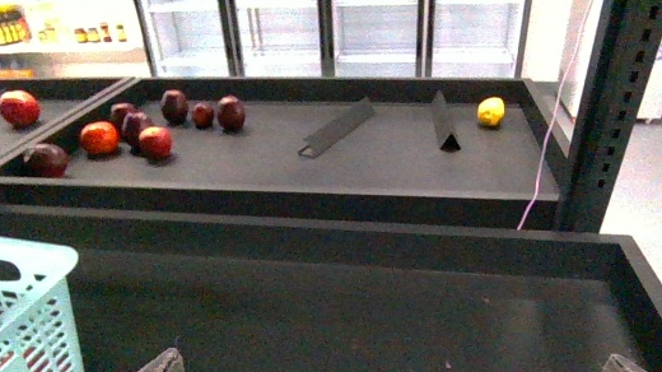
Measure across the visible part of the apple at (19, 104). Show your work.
Real span ≈ 10.3 cm
Opposite edges: (19, 91), (19, 128)
Apparent span = 128 − 91 = 37 px
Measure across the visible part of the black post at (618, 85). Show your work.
Real span ≈ 7.3 cm
Opposite edges: (588, 75), (642, 93)
Apparent span = √((642 − 588)² + (93 − 75)²) = 57 px
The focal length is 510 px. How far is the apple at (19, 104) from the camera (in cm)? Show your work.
Depth = focal length × real span ÷ apparent span = 510 × 10.3 ÷ 37 = 142.0 cm
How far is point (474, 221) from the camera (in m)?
0.876
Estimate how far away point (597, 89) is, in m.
0.683
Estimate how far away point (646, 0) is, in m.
0.586
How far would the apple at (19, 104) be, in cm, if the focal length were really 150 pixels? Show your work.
Depth = focal length × real span ÷ apparent span = 150 × 10.3 ÷ 37 = 41.8 cm
